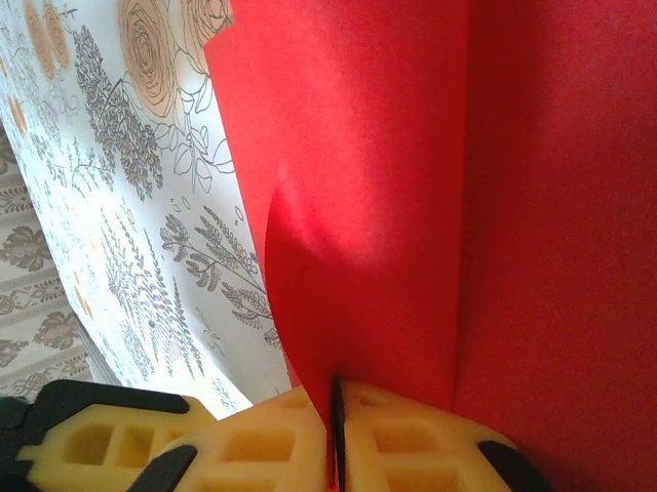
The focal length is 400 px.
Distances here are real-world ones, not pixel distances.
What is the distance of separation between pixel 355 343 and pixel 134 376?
327 mm

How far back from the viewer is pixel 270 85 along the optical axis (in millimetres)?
77

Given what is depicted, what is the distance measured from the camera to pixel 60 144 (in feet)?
0.851

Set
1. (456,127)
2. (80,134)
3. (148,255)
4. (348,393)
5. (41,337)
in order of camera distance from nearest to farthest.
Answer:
(456,127) → (348,393) → (148,255) → (80,134) → (41,337)

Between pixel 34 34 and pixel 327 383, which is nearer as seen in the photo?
pixel 327 383

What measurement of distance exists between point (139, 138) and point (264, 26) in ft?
0.309

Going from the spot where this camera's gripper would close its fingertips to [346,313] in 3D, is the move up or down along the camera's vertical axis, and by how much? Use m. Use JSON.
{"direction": "up", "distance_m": 0.022}

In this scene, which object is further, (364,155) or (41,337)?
(41,337)

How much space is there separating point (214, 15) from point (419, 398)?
0.296 ft

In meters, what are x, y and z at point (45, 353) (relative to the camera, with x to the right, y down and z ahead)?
(-0.450, 0.169, 0.623)

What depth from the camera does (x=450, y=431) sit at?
0.217 feet

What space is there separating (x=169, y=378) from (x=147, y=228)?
4.27 inches

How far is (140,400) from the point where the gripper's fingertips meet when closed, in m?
0.061

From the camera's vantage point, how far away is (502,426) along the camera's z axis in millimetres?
63

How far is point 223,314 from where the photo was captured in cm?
13.9

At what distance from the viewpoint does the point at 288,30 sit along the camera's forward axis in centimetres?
6.7

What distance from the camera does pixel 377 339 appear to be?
0.076m

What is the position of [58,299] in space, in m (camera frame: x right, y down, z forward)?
(-0.424, 0.084, 0.614)

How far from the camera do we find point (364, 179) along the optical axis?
2.57 inches

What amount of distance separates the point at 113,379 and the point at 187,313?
397mm

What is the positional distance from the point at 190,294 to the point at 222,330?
0.96 inches

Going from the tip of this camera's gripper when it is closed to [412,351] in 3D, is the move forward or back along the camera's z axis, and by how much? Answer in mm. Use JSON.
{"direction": "back", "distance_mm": 22}

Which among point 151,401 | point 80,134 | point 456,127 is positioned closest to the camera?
point 456,127

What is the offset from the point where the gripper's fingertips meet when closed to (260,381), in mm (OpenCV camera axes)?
(-25, 10, 41)

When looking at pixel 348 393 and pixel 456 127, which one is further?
pixel 348 393

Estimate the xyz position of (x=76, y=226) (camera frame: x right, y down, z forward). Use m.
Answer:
(-0.204, -0.016, 0.317)

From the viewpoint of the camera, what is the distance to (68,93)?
20.2cm
